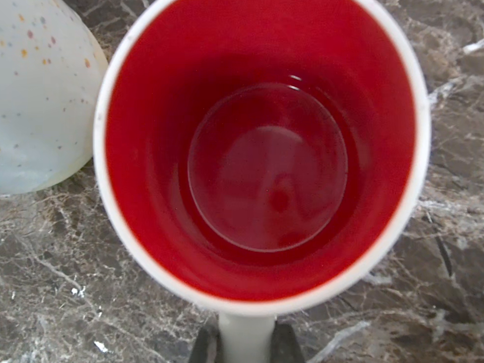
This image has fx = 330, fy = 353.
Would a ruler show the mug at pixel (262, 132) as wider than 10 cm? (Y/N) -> N
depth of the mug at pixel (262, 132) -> 14.7 cm
